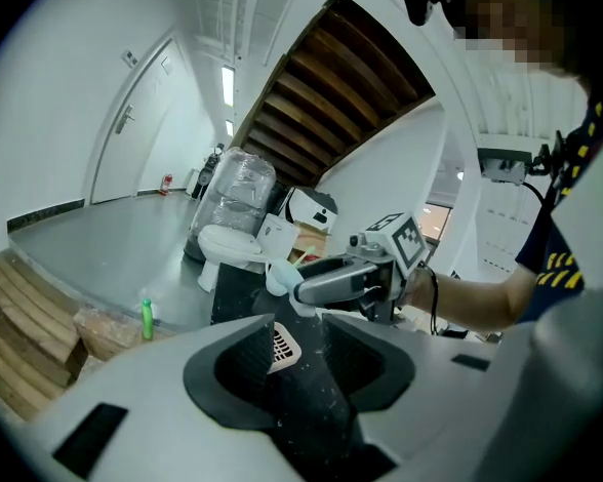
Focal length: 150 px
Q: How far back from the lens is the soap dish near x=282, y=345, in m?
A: The camera is 0.244 m from the soap dish near x=282, y=345.
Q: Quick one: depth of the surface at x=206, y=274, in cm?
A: The depth is 102.0 cm.
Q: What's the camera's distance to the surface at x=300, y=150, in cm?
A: 204.3 cm from the camera.
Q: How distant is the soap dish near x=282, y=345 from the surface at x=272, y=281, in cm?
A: About 18.3 cm apart.
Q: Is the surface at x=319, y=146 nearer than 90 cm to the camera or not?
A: Nope
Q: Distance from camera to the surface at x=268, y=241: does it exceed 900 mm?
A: Yep
